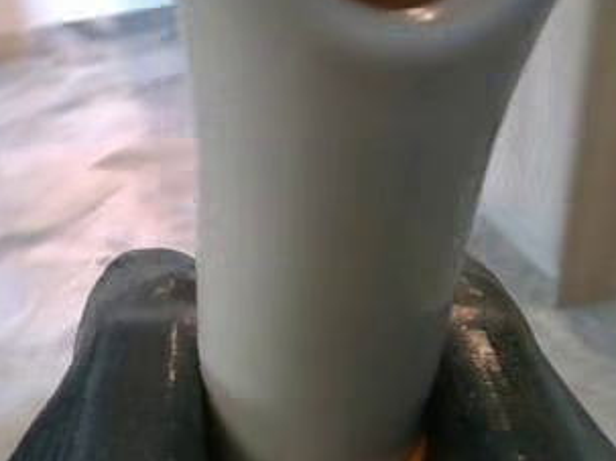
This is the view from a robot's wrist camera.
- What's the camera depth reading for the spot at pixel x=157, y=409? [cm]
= 6
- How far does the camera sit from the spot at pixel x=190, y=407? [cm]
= 6
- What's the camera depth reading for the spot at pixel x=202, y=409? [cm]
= 7
